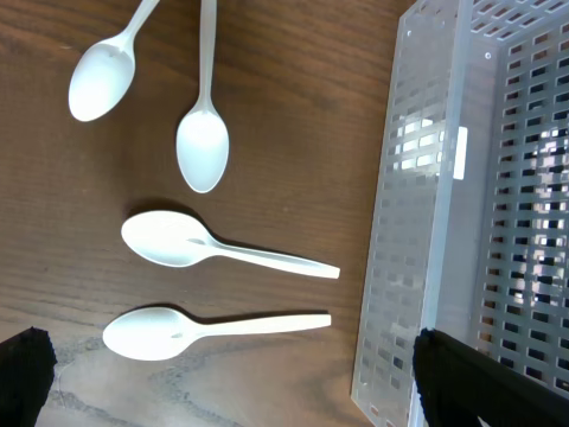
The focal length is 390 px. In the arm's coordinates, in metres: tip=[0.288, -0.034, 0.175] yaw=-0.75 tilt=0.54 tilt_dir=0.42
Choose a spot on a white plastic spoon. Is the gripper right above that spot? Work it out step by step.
White plastic spoon: pixel (103, 72)
Going straight down, the gripper lands at: (169, 270)
Error right in the image ≈ -0.047 m
Error up in the image ≈ 0.135 m
Image right, in the arm's axes = (cos(yaw), sin(yaw)) = (cos(-0.75), sin(-0.75)) = (0.732, -0.682)
Image up, in the arm's axes = (-sin(yaw), cos(yaw)) = (0.682, 0.732)
Move = error right × image right + error up × image up = -0.047 × (0.732, -0.682) + 0.135 × (0.682, 0.732) = (0.058, 0.131) m
Target = tip + move = (0.288, -0.034) + (0.058, 0.131) = (0.346, 0.097) m
Length of the move = √(0.058² + 0.131²) = 0.143 m
Lined up (within 0.02 m)? 0.143 ≥ 0.02, so no
